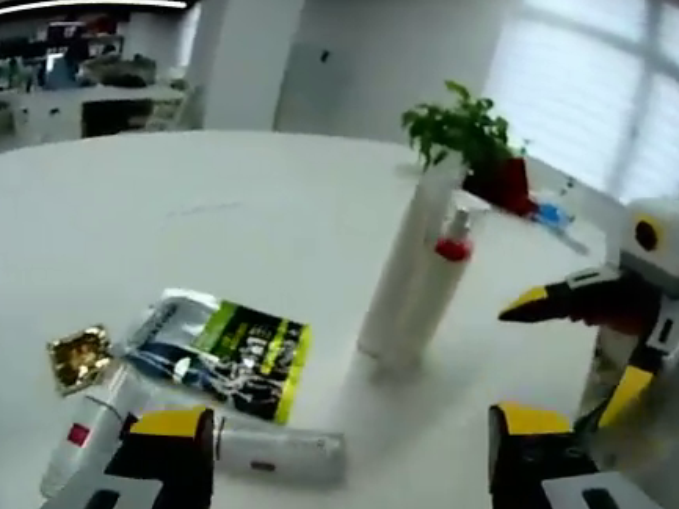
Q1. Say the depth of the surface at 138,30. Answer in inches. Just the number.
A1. 160.5

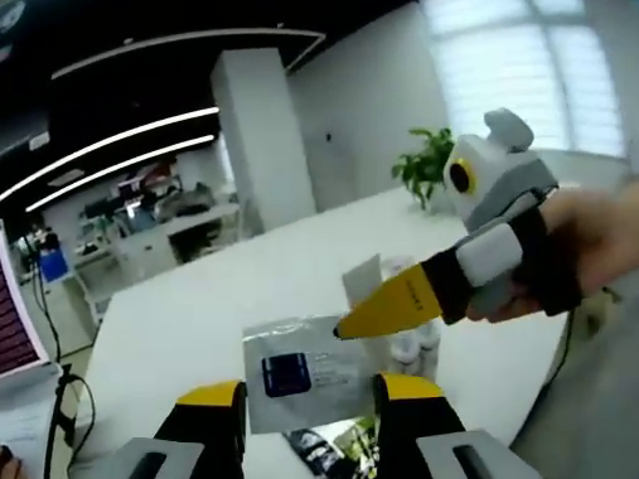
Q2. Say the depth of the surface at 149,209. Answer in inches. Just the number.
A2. 121.6

